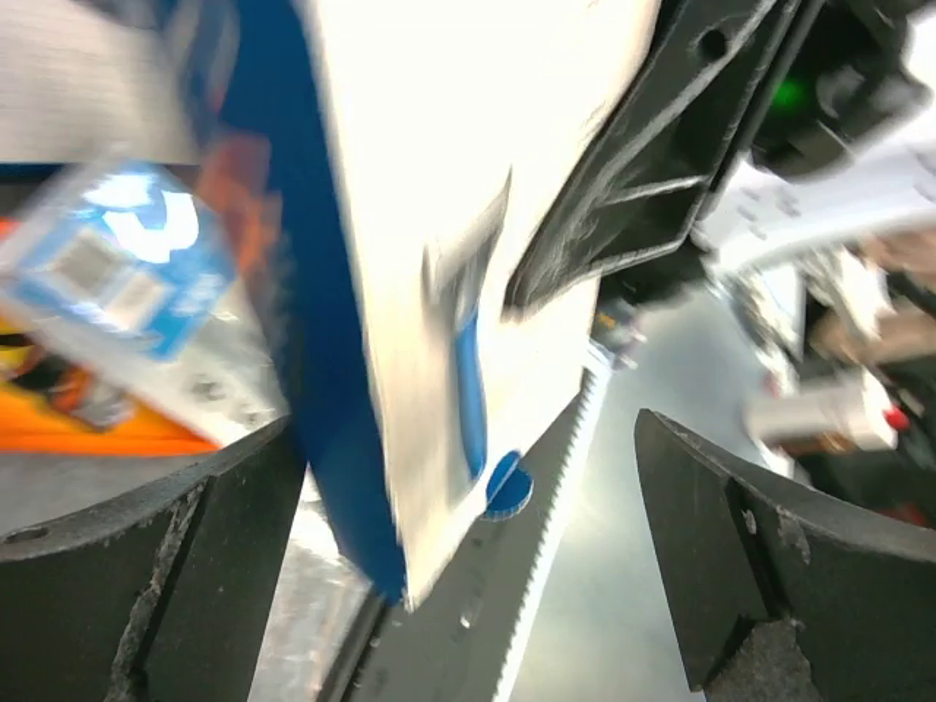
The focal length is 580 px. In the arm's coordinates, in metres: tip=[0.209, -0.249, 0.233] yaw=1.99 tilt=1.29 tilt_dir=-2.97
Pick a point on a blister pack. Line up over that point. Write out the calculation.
Blister pack: at (117, 271)
Where the gripper would land: (457, 427)
Offset right in the image ≈ -0.067 m
Offset up in the image ≈ 0.089 m
Image right, in the arm's axes = (cos(yaw), sin(yaw)) = (cos(1.99), sin(1.99)) = (-0.407, 0.913)
Image up, in the arm's axes = (-sin(yaw), cos(yaw)) = (-0.913, -0.407)
Move = offset right × image right + offset up × image up = -0.067 × (-0.407, 0.913) + 0.089 × (-0.913, -0.407) = (-0.054, -0.097) m
Goal = tip + move = (0.209, -0.249) + (-0.054, -0.097) = (0.155, -0.346) m
Distance to move = √((-0.054)² + (-0.097)²) = 0.111 m
Lined up before moving (within 0.02 m)? 0.111 ≥ 0.02, so no
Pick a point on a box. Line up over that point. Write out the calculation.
Box: at (468, 220)
Where the gripper would land: (457, 427)
Offset right in the image ≈ -0.028 m
Offset up in the image ≈ 0.035 m
Image right, in the arm's axes = (cos(yaw), sin(yaw)) = (cos(1.99), sin(1.99)) = (-0.407, 0.913)
Image up, in the arm's axes = (-sin(yaw), cos(yaw)) = (-0.913, -0.407)
Move = offset right × image right + offset up × image up = -0.028 × (-0.407, 0.913) + 0.035 × (-0.913, -0.407) = (-0.021, -0.040) m
Goal = tip + move = (0.209, -0.249) + (-0.021, -0.040) = (0.188, -0.289) m
Distance to move = √((-0.021)² + (-0.040)²) = 0.045 m
Lined up before moving (within 0.02 m)? 0.045 ≥ 0.02, so no
